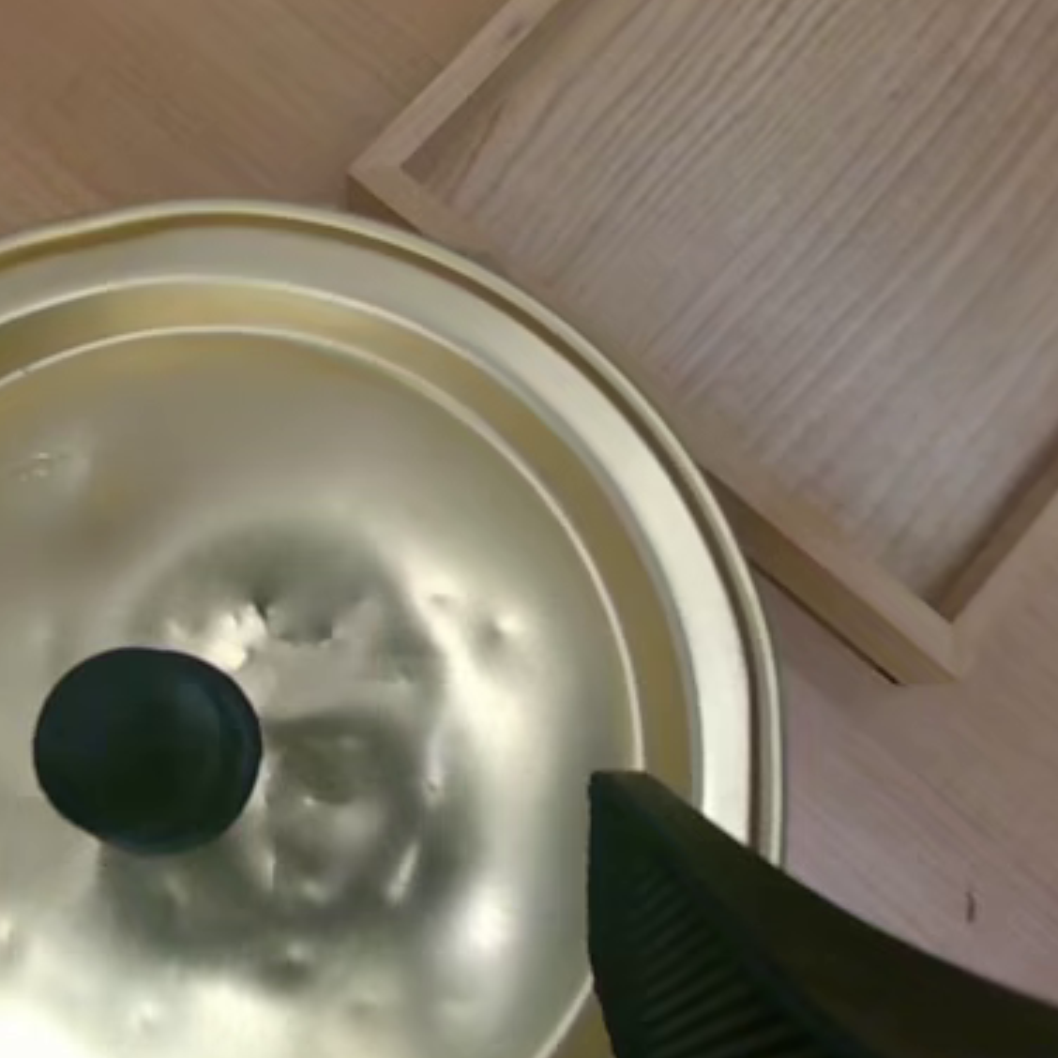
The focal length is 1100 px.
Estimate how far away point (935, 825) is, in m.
0.230
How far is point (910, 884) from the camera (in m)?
0.228
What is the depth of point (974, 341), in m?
0.237
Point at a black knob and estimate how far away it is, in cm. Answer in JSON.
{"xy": [147, 744], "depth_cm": 13.1}
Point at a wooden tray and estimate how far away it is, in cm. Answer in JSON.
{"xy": [893, 161], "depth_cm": 24.3}
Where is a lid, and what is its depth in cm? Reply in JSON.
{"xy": [274, 443], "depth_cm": 16.4}
